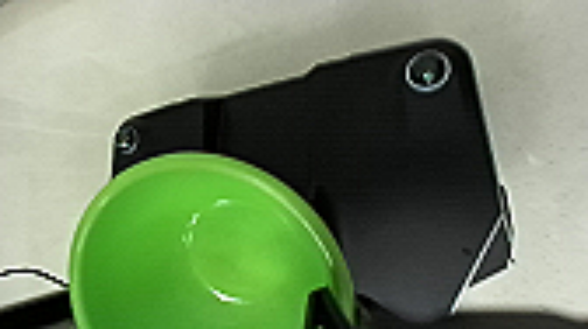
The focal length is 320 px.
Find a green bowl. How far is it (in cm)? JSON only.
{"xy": [204, 250], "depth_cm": 18.4}
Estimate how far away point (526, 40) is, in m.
0.615
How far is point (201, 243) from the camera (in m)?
0.184
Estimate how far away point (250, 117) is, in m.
0.576
